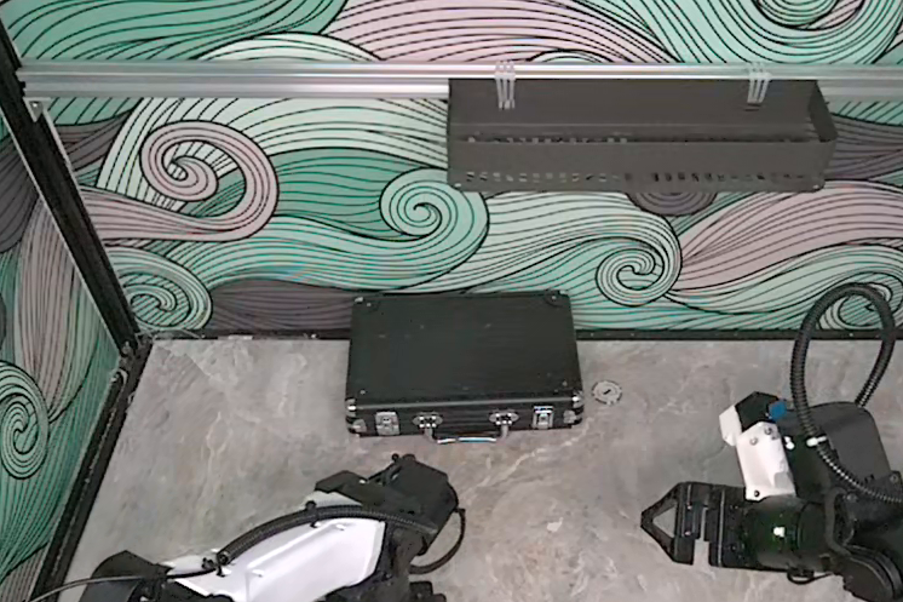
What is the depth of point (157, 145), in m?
1.057
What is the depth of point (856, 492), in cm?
60.4
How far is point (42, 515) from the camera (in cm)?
106.9
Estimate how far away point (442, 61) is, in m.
0.973
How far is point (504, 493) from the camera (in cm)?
107.3
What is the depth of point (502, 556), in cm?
101.1
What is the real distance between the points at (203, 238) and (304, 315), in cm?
17.0
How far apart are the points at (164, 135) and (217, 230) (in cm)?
15.0
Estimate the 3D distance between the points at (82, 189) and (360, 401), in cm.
43.8
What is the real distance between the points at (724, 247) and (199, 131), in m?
0.681
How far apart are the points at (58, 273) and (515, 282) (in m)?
0.584
